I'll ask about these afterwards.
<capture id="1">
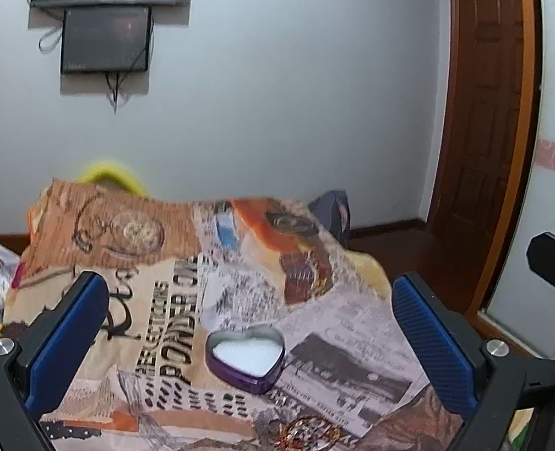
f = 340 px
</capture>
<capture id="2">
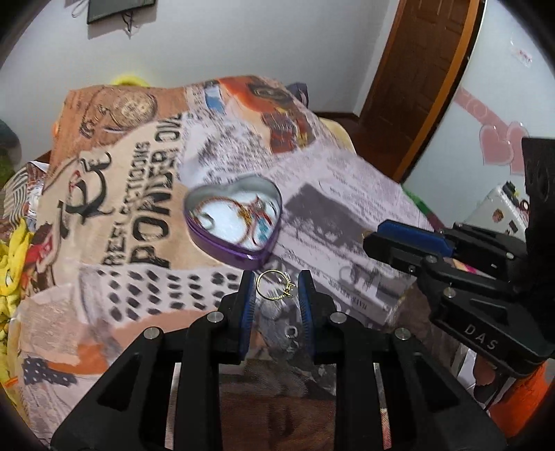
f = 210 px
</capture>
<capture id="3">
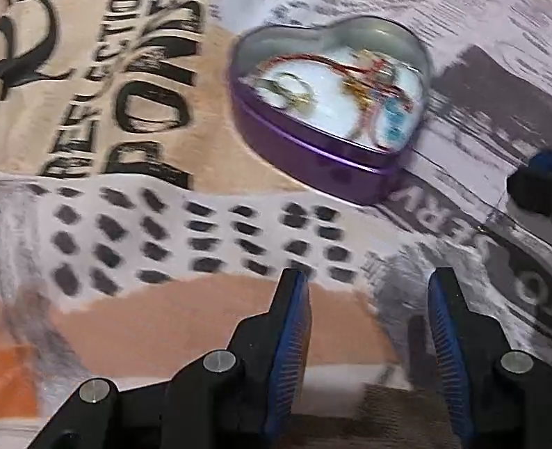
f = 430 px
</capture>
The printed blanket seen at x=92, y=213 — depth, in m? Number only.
0.146
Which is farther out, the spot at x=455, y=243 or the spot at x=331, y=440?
spot at x=455, y=243
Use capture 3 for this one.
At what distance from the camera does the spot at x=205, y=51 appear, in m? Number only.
0.215
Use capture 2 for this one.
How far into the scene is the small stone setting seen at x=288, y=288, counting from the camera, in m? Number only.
0.186
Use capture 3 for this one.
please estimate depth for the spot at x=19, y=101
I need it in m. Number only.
0.186
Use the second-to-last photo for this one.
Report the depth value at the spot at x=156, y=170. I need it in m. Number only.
0.239
